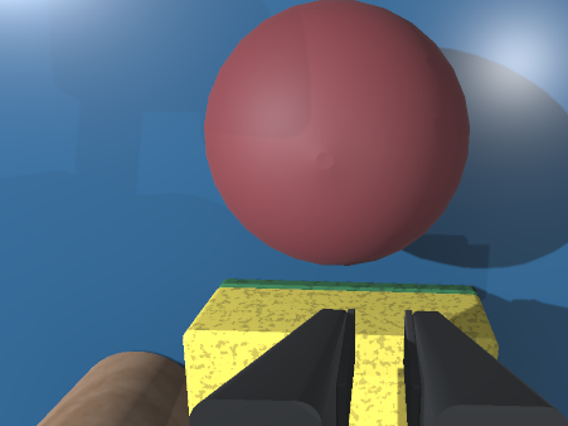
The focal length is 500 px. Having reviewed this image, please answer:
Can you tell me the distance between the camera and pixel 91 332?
202 millimetres

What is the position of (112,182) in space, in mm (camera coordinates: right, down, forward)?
(-56, -11, 183)

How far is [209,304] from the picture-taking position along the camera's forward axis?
16.6cm

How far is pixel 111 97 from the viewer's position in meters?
0.17

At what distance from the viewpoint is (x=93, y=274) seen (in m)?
0.20

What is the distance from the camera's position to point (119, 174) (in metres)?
0.18

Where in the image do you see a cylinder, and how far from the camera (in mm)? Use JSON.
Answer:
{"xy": [119, 412], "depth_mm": 170}

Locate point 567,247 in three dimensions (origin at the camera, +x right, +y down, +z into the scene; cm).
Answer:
(9.7, 1.2, 15.8)

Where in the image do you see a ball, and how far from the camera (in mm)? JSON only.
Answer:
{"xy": [336, 132], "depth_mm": 97}

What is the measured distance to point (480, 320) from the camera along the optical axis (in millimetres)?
145

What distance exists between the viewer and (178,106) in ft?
0.56

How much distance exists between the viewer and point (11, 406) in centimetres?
21.8
